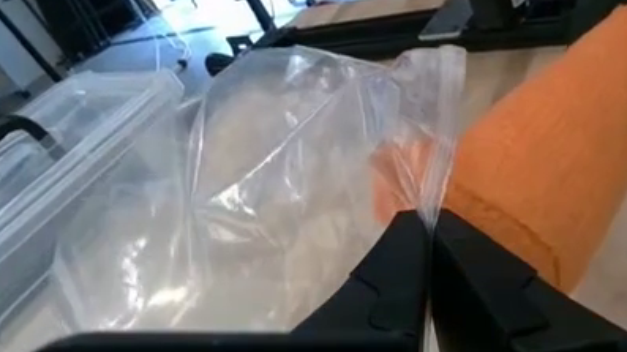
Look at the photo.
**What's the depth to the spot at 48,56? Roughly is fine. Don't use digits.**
one hundred fifty-six inches

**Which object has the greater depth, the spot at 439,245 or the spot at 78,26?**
the spot at 78,26

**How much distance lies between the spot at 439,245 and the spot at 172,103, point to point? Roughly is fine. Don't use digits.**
twelve inches

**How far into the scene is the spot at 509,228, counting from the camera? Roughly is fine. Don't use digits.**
four inches

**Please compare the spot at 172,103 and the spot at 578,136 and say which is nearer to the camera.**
the spot at 578,136

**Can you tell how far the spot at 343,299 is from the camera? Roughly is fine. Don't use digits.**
three inches

